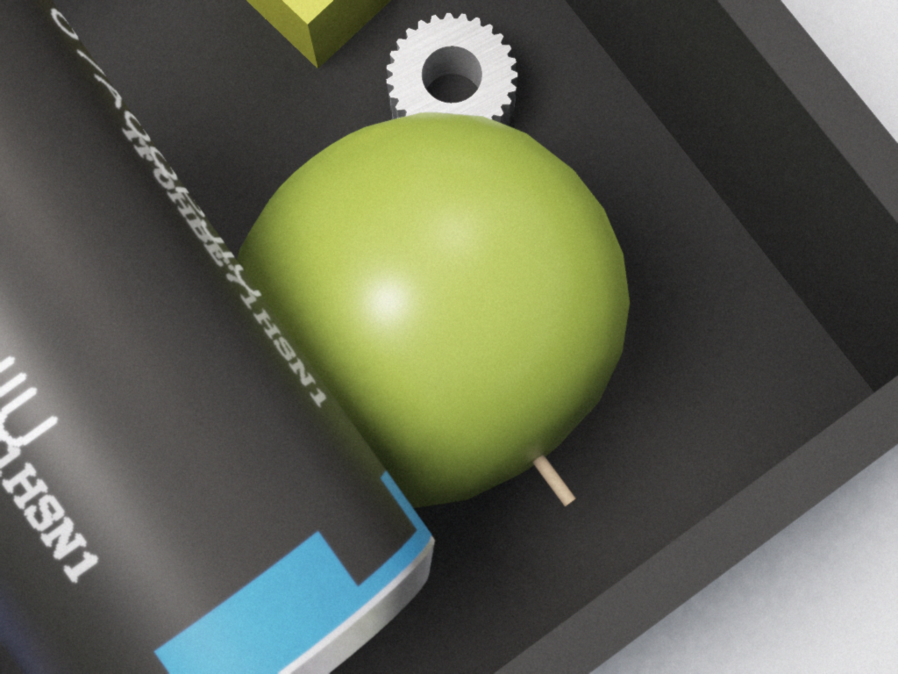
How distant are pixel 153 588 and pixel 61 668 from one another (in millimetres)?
21

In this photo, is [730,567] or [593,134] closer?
[730,567]

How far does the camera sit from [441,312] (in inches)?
11.31

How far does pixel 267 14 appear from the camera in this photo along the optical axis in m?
0.374

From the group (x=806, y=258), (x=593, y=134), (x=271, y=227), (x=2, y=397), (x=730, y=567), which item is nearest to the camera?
(x=2, y=397)

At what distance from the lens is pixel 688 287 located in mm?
365

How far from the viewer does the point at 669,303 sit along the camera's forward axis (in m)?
0.364

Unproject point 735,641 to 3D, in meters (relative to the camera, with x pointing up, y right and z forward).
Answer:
(-0.063, 0.059, 0.352)

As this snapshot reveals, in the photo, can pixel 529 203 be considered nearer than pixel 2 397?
No

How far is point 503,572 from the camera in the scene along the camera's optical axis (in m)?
0.352

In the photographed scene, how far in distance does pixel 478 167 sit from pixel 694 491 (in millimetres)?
97

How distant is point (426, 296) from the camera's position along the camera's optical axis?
287 mm

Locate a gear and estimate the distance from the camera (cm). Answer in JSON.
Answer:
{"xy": [456, 57], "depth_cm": 36.6}

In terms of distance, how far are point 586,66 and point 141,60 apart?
0.099 meters

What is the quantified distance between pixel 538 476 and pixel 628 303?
2.14 inches

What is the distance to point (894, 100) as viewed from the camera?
1.235ft

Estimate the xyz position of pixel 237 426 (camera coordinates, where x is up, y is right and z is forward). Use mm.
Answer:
(-13, -32, 253)

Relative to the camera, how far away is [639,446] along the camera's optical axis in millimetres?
358
